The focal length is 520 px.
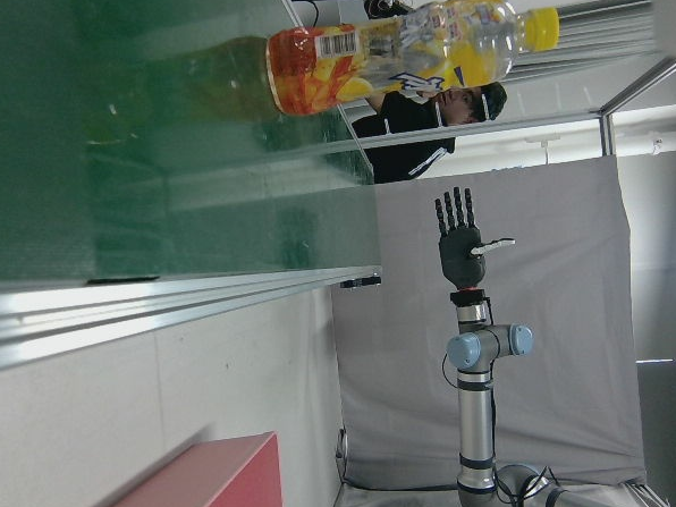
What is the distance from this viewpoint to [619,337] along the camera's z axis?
1.607 m

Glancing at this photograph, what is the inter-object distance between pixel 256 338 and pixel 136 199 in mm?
770

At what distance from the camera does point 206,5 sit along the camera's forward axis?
29.0 centimetres

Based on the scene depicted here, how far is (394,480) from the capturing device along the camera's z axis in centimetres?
167.2

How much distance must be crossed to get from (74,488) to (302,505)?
804mm

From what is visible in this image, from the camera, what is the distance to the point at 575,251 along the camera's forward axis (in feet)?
5.336

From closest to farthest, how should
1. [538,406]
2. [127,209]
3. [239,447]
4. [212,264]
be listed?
1. [127,209]
2. [212,264]
3. [239,447]
4. [538,406]

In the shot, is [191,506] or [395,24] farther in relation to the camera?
[191,506]

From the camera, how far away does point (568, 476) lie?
162.3cm

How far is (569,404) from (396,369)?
0.545 metres

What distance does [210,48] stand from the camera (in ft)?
0.946

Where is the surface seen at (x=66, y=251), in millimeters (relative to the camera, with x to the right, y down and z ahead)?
(-80, -1, 154)

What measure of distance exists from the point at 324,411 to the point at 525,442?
2.189 ft

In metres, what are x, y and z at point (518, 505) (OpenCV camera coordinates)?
(0.425, 0.593, 1.226)

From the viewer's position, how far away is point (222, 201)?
28.5cm

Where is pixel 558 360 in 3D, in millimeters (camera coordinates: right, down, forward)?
(687, 333, 1630)

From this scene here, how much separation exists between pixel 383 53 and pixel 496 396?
145.9 centimetres

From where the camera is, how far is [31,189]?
14.2cm

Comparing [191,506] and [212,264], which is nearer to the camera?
[212,264]

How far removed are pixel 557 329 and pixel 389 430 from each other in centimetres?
62.5

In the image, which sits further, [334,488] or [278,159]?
[334,488]

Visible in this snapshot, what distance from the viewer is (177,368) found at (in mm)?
637

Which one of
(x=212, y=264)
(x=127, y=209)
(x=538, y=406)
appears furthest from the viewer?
(x=538, y=406)
